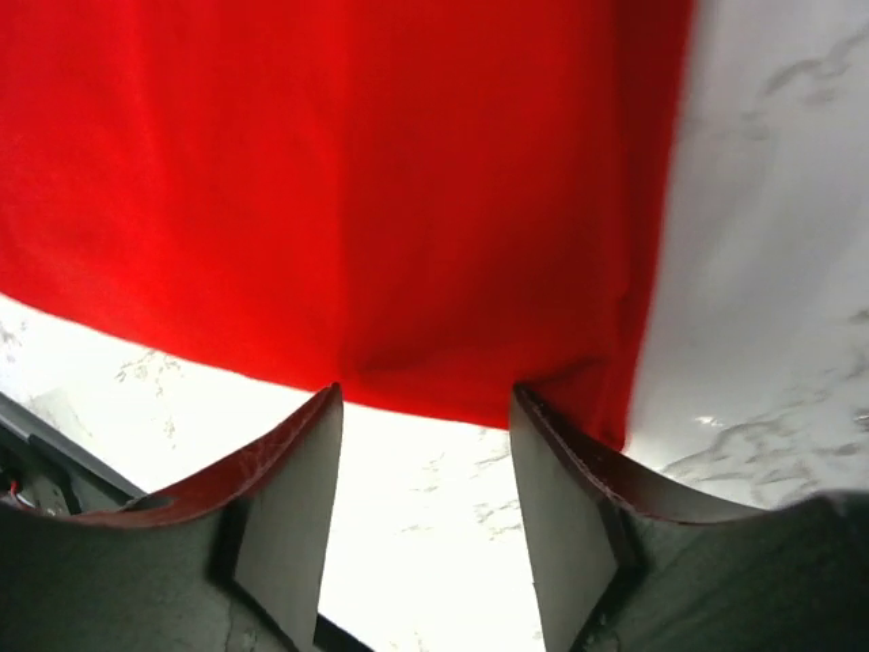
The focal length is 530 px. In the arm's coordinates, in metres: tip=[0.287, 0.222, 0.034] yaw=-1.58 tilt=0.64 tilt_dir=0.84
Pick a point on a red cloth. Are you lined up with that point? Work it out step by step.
Red cloth: pixel (390, 197)
Where the gripper would land if it went straight down: (446, 379)
Gap right in the image ≈ -0.016 m
Gap up in the image ≈ 0.054 m
Image right, in the arm's axes = (cos(yaw), sin(yaw)) = (cos(-1.58), sin(-1.58)) = (-0.009, -1.000)
Image up, in the arm's axes = (-sin(yaw), cos(yaw)) = (1.000, -0.009)
Move = gap right × image right + gap up × image up = -0.016 × (-0.009, -1.000) + 0.054 × (1.000, -0.009) = (0.054, 0.016) m
New position = tip + move = (0.287, 0.222) + (0.054, 0.016) = (0.341, 0.238) m
Distance to move = √(0.054² + 0.016²) = 0.056 m
Lined up (within 0.02 m)? 0.056 ≥ 0.02, so no
